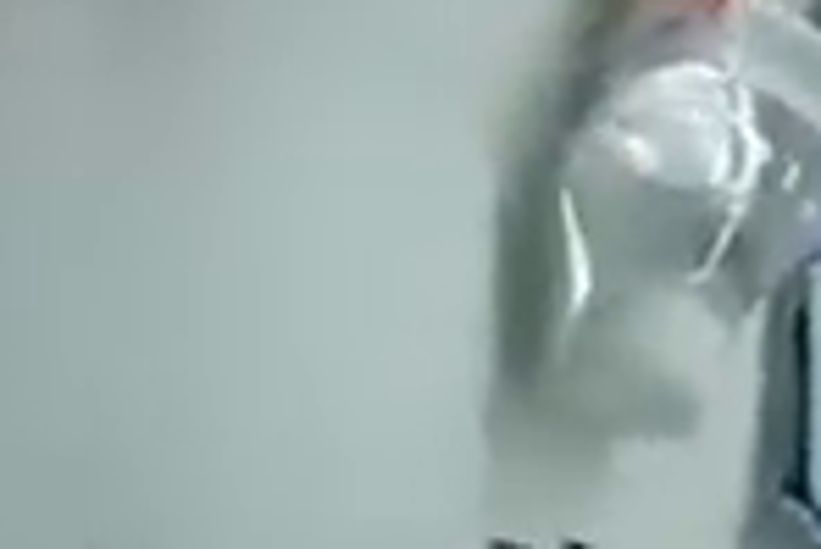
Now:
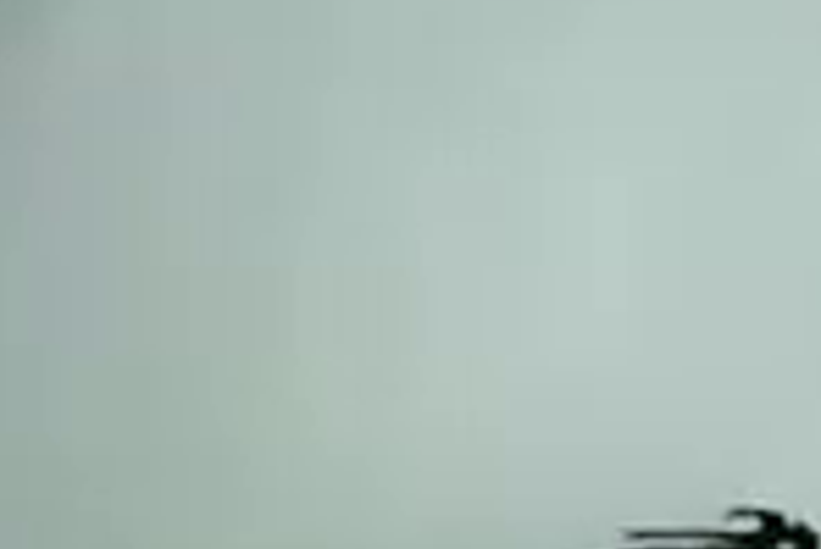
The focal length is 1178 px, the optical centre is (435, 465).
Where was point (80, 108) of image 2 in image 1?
out of view
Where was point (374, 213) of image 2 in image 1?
[2, 324]
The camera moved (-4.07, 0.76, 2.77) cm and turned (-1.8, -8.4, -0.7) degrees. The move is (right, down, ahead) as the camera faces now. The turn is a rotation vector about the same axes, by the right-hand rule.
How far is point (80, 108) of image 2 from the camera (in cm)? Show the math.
Same point in image 1: out of view, so can't triangulate
Depth ≈ 18.7 cm
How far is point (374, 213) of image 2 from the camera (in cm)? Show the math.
Same point in image 1: (2, 324)
Lens distortion: too large to triangulate
Depth ≈ 19.6 cm
